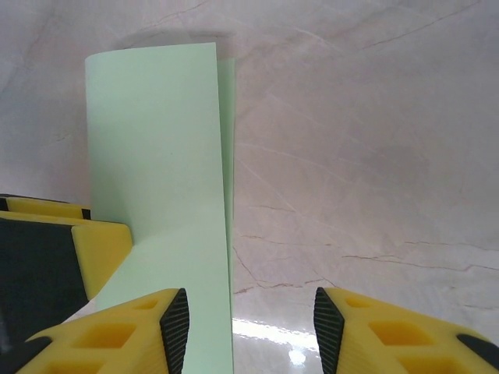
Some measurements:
Forward gap along the approach axis between gripper tips and the paper at (153,117)? Give it in centimetres. -> The paper at (153,117) is 10.5cm ahead.
How far must the end effector travel sideways and vertically to aim directly at the paper at (153,117)? Give it in centimetres. -> It needs 5.5cm left and 3.2cm up.
